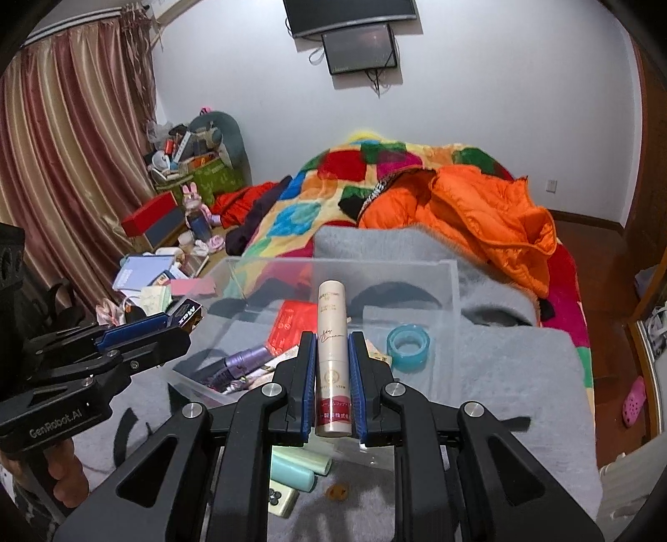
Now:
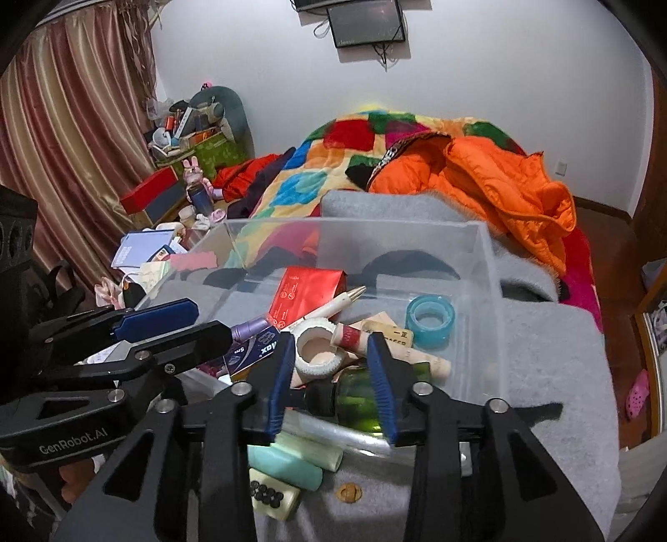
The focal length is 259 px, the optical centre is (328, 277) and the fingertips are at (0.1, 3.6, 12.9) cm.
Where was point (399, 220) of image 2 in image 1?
[384, 256]
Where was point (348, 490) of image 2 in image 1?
[336, 490]
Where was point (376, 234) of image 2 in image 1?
[364, 267]
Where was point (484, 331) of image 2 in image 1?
[456, 356]
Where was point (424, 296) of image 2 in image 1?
[402, 326]
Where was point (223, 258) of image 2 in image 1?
[222, 285]
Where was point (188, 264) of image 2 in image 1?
[189, 290]
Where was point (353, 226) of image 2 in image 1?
[342, 262]
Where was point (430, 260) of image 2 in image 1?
[412, 291]
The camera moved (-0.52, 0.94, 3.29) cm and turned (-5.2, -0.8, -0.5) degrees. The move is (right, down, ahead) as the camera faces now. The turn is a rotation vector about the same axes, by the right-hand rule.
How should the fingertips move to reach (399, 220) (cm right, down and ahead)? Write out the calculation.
In image 1: (384, 256)
Lens distortion: too large to triangulate
Depth ≈ 19.0 cm
Right of the camera ≈ 5.5 cm
Down from the camera ≈ -4.3 cm
Offset = (right, down, depth) - fingertips = (5.5, -4.3, 19.0) - (0.1, 3.6, 12.9) = (5.4, -7.9, 6.1) cm
Between the fingers? no
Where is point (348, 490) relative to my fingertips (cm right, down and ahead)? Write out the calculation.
In image 1: (336, 490)
Lens distortion: too large to triangulate
Depth ≈ 11.1 cm
Right of the camera ≈ 1.2 cm
Down from the camera ≈ 12.3 cm
Offset = (right, down, depth) - fingertips = (1.2, 12.3, 11.1) - (0.1, 3.6, 12.9) = (1.1, 8.7, -1.8) cm
Between the fingers? no
